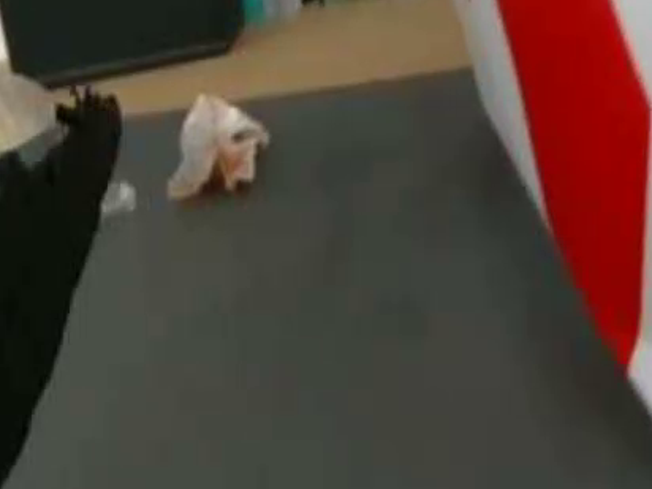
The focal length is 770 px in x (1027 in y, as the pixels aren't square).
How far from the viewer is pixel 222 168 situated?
17.30 inches

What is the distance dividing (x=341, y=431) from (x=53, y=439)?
0.110 metres

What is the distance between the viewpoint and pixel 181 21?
0.686 m

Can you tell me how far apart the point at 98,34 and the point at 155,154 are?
22.5 cm

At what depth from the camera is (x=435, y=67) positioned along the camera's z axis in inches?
22.01

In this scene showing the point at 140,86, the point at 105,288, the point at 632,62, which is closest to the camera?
the point at 632,62

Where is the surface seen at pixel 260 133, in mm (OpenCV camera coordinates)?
(-39, -51, 470)

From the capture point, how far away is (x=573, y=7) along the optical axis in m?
0.187

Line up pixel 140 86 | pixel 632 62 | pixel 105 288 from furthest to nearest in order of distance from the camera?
1. pixel 140 86
2. pixel 105 288
3. pixel 632 62

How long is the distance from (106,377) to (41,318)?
0.232m

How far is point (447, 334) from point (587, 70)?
126 mm

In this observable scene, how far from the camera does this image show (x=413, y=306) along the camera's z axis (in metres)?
0.320

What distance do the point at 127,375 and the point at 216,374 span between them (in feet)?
0.124

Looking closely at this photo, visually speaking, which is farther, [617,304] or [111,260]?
[111,260]

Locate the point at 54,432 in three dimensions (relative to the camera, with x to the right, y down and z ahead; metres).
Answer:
(-0.100, 0.052, 0.303)

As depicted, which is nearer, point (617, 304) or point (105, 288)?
point (617, 304)

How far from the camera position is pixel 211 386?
1.000 feet

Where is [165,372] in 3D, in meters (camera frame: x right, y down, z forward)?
(-0.063, 0.037, 0.318)

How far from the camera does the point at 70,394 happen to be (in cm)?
31.9

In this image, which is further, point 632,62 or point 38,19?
point 38,19

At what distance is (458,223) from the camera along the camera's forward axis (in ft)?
1.211

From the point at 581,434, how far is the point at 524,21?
0.334ft

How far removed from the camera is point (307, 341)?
1.040 ft
